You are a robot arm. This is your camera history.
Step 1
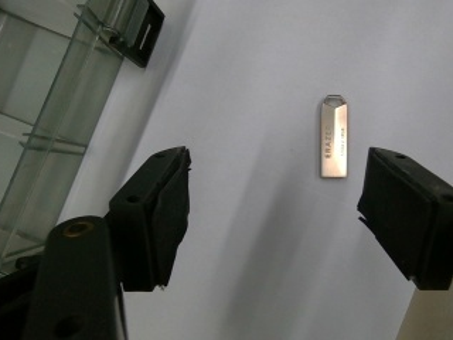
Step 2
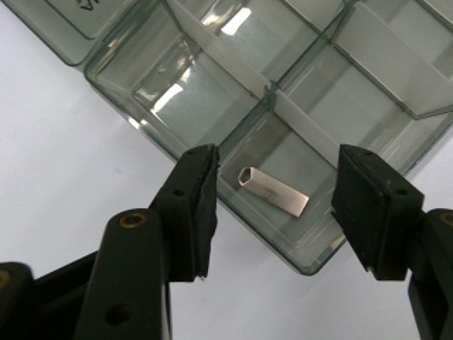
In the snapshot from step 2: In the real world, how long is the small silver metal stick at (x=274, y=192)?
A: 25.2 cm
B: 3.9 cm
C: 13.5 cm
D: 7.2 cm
B
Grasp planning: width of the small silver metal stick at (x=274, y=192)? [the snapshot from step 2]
1.2 cm
